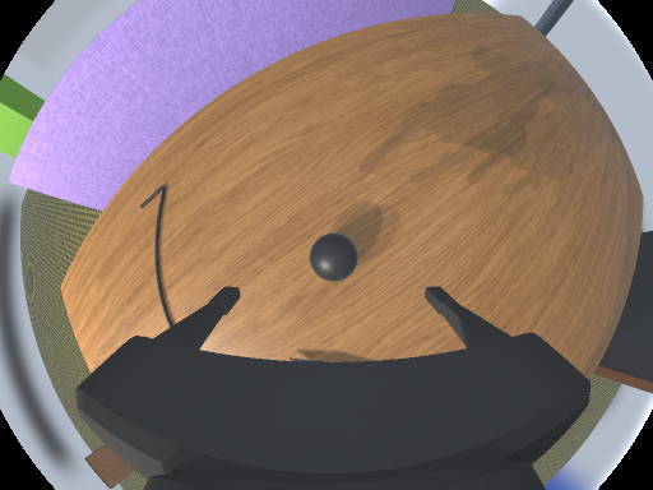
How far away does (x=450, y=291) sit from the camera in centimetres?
21.3

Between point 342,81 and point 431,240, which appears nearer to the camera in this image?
point 431,240

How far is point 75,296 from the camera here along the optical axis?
0.230m

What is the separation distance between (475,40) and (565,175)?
1.041 feet

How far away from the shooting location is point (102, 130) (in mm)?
307

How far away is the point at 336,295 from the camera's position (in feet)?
0.713

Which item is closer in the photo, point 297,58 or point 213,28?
point 297,58

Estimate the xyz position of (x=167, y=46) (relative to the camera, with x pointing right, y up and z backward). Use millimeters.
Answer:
(-344, 429, -268)

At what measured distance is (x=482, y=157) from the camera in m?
0.226

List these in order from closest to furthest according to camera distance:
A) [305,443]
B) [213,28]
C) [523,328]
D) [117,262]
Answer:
[305,443] → [523,328] → [117,262] → [213,28]

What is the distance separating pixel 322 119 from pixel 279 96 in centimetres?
7.0

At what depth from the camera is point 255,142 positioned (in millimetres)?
238

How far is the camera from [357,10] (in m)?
0.433

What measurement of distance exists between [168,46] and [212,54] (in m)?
0.119

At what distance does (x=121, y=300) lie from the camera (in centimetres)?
22.6

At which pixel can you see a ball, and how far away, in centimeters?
[333,257], 17.8 centimeters

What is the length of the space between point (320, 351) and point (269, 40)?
2.310 feet

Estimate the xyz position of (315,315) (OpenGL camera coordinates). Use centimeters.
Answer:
(-1.1, -7.0, -21.6)
